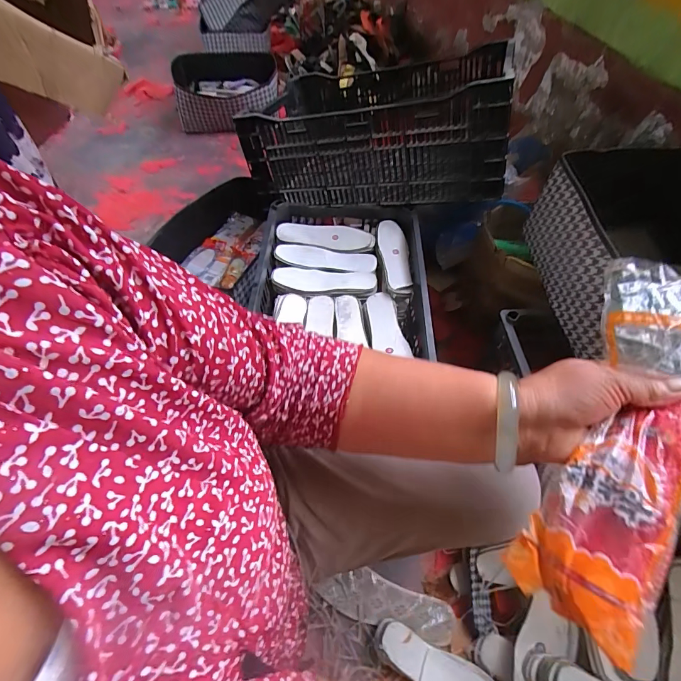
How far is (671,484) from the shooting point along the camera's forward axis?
0.25m

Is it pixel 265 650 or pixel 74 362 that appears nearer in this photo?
pixel 74 362

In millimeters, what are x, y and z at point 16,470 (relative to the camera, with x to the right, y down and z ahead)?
(-119, 48, 142)

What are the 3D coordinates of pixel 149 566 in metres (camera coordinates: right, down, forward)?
(-0.085, 0.100, 0.172)

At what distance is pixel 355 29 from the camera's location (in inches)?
71.89

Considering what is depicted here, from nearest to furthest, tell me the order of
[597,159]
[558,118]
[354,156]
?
[597,159] < [354,156] < [558,118]

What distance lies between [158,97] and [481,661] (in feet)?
9.01

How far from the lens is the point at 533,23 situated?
1091 mm

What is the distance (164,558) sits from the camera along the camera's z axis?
0.583 ft

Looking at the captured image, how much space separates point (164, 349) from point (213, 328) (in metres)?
0.04

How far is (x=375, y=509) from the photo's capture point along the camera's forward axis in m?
0.38

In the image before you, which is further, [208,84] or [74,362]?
[208,84]

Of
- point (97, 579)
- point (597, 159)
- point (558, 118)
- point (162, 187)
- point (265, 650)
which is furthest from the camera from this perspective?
point (162, 187)

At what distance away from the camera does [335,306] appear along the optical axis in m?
0.84

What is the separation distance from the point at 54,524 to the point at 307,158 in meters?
0.94

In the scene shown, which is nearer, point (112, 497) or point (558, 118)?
point (112, 497)

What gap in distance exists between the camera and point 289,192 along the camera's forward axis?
1005 millimetres

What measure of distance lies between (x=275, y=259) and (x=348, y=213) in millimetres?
225

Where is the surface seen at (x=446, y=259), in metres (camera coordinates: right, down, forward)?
(0.276, -0.210, 1.001)

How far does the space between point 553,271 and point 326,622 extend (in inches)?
29.55

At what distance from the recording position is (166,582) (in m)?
0.18

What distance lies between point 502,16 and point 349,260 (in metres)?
0.99

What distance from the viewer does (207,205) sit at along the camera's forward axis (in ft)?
4.08
